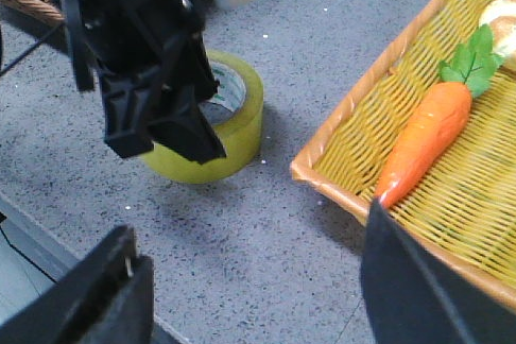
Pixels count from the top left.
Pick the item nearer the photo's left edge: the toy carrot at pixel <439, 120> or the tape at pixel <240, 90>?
The tape
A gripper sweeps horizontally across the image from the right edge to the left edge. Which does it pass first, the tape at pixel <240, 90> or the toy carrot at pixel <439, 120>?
The toy carrot
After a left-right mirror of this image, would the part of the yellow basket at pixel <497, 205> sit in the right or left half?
Left
